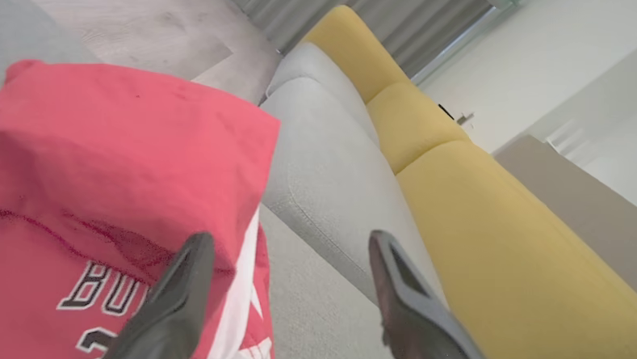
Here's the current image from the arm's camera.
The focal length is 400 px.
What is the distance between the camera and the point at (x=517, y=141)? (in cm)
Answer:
It's 191.1 cm away.
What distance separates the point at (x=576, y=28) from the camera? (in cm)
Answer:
The camera is 224.5 cm from the point at (x=576, y=28).
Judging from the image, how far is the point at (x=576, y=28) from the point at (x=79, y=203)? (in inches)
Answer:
Roughly 106.2 in in a straight line.
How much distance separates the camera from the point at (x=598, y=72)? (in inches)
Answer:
Its depth is about 71.9 in.
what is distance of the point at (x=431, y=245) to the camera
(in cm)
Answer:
Approximately 122.1 cm.
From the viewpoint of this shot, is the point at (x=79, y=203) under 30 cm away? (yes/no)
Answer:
yes
